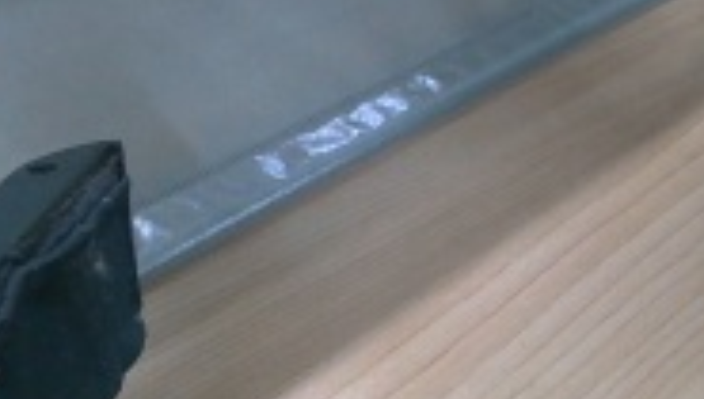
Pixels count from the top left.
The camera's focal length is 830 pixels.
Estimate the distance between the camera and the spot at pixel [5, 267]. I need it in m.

~0.077 m

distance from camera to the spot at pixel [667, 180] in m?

~0.352 m

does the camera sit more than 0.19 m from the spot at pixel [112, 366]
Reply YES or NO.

NO

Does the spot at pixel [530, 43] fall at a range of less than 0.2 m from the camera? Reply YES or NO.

NO

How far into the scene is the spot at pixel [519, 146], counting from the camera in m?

~0.340 m

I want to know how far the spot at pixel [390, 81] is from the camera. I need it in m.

~0.336 m

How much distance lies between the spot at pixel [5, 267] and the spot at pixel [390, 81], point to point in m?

~0.269 m

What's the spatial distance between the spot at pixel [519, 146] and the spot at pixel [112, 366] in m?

~0.264 m

